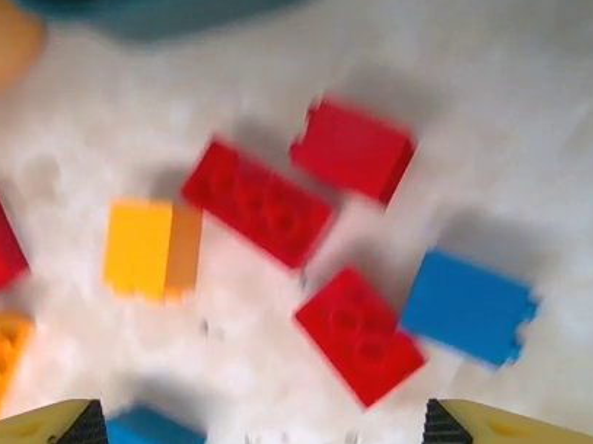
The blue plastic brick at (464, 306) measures 3.9 centimeters across.
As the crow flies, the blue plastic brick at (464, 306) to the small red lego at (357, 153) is 6.9 centimeters.
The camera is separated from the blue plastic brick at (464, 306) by 20.7 centimeters.
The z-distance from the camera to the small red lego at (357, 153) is 22.4 centimeters.
